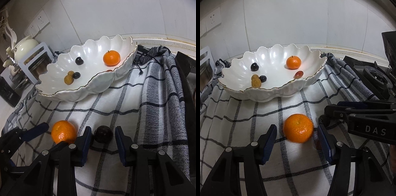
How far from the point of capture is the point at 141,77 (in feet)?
0.611

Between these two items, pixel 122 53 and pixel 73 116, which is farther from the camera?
pixel 122 53

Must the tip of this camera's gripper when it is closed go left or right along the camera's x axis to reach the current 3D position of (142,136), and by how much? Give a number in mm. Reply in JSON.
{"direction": "right", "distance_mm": 46}

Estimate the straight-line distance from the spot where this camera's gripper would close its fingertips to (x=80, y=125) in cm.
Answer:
5.3

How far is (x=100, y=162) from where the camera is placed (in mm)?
106

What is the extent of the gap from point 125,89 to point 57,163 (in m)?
0.158

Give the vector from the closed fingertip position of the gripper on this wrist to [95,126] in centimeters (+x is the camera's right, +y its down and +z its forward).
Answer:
(-1.2, 0.3, 2.2)

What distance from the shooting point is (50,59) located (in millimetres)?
427

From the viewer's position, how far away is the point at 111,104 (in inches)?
6.55

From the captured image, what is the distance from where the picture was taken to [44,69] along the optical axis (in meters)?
0.414

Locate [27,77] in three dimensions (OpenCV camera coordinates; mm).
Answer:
(-359, -110, 362)

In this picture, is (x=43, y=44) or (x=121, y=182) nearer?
(x=121, y=182)

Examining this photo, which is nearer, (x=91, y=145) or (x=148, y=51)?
(x=91, y=145)

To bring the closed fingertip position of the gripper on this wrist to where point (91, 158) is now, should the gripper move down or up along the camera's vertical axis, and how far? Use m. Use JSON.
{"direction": "down", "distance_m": 0.044}

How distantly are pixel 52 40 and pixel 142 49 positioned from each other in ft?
1.402

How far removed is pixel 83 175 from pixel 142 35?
0.400 meters

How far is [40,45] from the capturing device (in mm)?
344

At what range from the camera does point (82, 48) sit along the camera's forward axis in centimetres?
31.7

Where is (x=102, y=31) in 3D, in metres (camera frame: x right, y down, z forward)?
(0.011, -0.251, 0.286)

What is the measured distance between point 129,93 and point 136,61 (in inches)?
4.35

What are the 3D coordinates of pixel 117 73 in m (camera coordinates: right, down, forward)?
(0.031, -0.040, 0.142)

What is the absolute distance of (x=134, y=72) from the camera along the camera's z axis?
0.653 ft

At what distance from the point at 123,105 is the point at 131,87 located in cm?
4.7

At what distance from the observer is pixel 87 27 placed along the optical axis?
28.3cm

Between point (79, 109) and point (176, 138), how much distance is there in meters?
0.176

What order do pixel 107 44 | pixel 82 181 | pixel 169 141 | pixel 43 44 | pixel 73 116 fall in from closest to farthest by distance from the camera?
pixel 169 141
pixel 82 181
pixel 73 116
pixel 107 44
pixel 43 44

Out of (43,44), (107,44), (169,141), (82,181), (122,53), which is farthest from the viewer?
(43,44)
